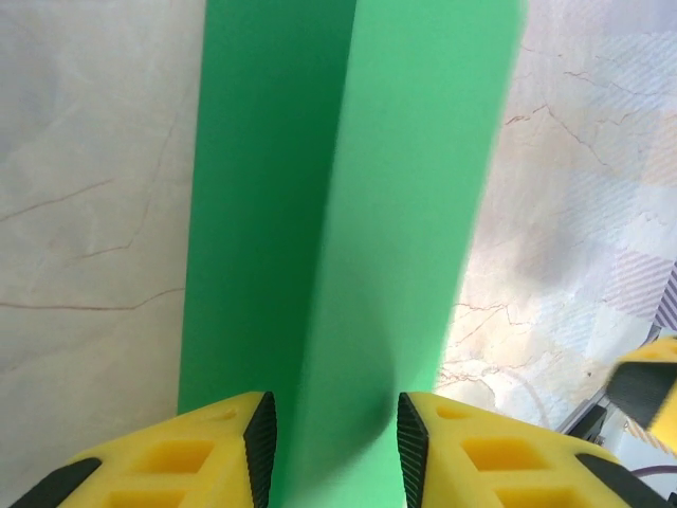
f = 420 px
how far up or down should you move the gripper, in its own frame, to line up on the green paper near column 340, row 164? 5.1 centimeters up
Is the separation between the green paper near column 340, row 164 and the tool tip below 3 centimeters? no
